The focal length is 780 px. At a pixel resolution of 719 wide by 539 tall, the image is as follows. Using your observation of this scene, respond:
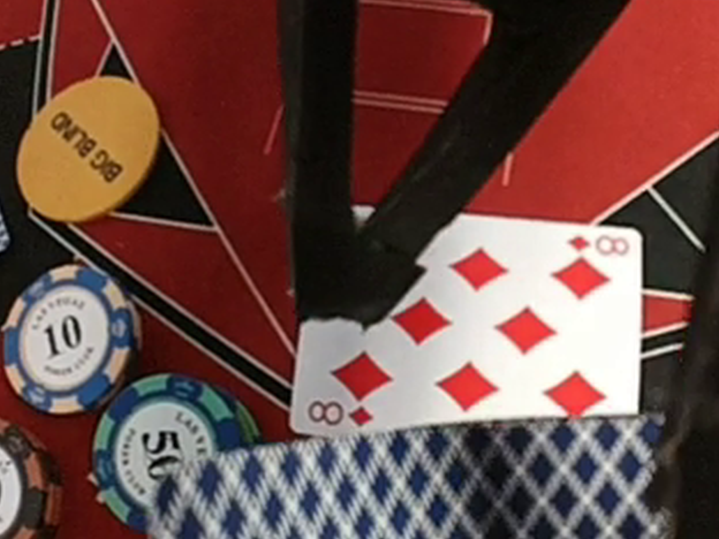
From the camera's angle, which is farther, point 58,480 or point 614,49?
point 614,49

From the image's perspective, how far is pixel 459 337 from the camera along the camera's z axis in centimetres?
19.1

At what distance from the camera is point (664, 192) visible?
7.72 inches

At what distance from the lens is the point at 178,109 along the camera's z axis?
0.751 ft

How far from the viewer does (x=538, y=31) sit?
0.423 ft

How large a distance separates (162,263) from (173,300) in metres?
0.012

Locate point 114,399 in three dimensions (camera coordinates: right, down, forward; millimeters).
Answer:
(-65, 34, 196)

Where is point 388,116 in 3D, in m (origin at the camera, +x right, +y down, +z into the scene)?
(0.008, -0.043, 0.217)

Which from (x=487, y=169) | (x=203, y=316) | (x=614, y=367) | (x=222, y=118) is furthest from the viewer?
(x=222, y=118)

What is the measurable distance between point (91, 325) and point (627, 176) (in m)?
0.149

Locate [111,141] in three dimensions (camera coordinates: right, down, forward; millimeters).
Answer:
(-75, -37, 224)

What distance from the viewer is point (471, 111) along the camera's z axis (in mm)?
132

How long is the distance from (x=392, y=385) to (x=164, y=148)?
0.322 ft

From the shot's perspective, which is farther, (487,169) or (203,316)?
(203,316)

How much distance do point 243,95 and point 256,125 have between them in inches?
0.47

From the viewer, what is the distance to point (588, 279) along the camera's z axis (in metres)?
0.191

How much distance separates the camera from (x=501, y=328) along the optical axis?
0.190m

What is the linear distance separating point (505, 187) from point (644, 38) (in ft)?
0.218

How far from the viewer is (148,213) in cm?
21.8

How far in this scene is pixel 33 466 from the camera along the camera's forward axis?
0.186 m

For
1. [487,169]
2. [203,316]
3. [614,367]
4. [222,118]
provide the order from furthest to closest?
[222,118]
[203,316]
[614,367]
[487,169]

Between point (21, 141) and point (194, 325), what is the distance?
9.1 centimetres

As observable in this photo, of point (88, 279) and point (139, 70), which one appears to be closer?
point (88, 279)
